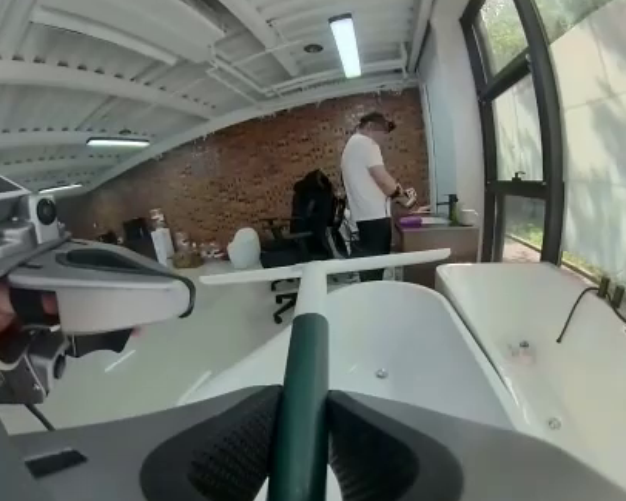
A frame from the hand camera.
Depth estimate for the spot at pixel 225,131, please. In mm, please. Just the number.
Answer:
3617
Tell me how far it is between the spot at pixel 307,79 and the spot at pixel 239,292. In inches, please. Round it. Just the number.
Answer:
111
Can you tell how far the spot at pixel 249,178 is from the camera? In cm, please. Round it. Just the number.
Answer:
370
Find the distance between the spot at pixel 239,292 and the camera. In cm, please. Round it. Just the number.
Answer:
263
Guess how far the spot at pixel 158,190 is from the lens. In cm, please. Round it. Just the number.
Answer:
424
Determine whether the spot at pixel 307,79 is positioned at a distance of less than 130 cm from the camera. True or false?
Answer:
False
